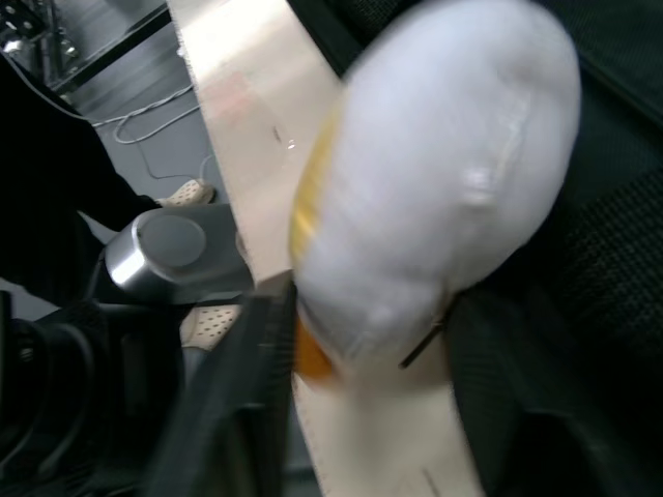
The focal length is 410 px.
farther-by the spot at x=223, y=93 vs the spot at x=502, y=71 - 13 centimeters.
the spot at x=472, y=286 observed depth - 8 centimeters.
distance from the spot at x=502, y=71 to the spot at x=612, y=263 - 4 centimeters.
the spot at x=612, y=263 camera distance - 7 centimeters.
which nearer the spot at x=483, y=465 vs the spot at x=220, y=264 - The spot at x=483, y=465.
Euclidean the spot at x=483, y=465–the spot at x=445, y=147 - 5 centimeters.
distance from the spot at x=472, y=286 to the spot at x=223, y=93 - 16 centimeters.
